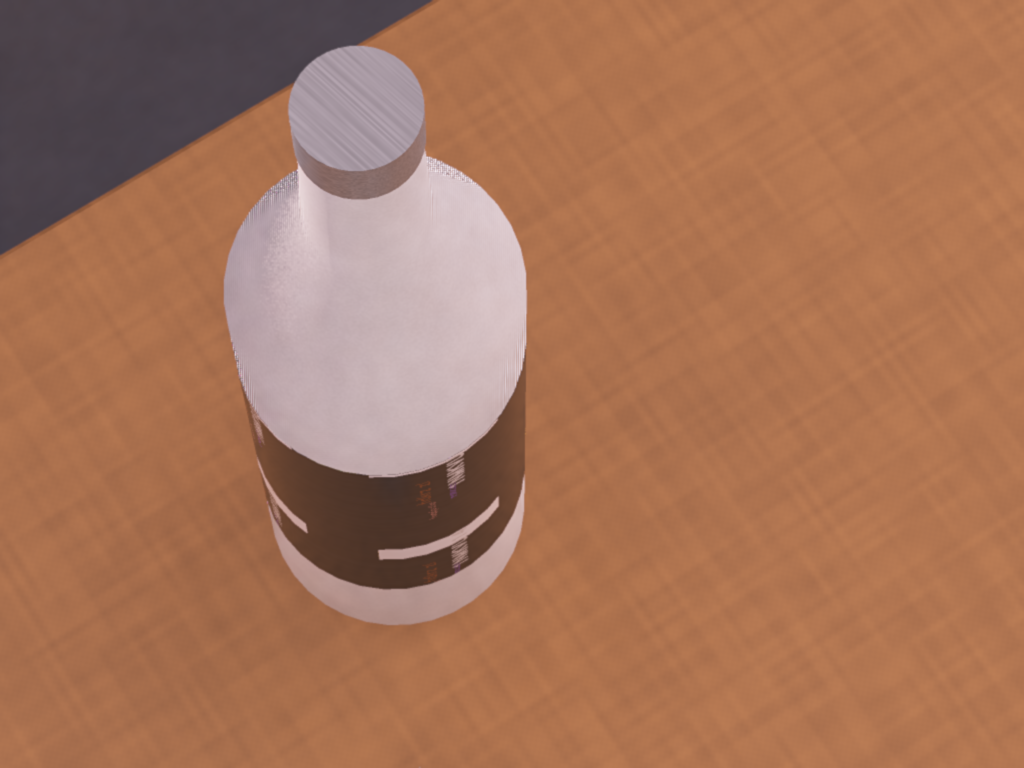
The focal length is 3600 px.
Operator: Estimate how far from the lens the bottle located at <381, 353> is. (in cm) Round it. Number only.
Robot: 87
Operator: Estimate how far from the lens the spot at <368, 175> is. (in cm) Round it. Number only.
Robot: 79
Operator: Estimate how far from the lens the spot at <351, 138> is. (in cm) Round it. Number only.
Robot: 79
Operator: Estimate how far from the lens the spot at <889, 349> is. (in cm) Round it. Number only.
Robot: 109
Operator: Estimate how far from the lens the spot at <530, 446> is. (in cm) Round it. Number only.
Robot: 108
Operator: Estimate how far from the lens the spot at <899, 98> is. (in cm) Round it. Number only.
Robot: 112
